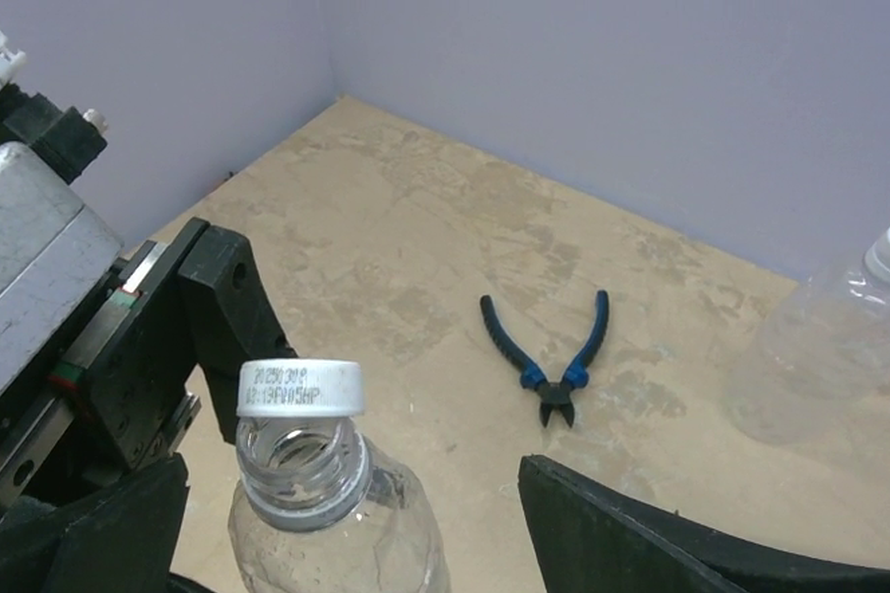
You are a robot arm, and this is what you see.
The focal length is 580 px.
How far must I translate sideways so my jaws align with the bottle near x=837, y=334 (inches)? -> Right by 11.4 inches.
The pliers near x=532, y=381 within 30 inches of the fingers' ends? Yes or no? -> Yes.
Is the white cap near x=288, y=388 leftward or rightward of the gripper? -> Left.
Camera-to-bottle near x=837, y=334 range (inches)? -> Approximately 13.5 inches.
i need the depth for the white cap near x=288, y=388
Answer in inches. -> Approximately 5.0 inches.
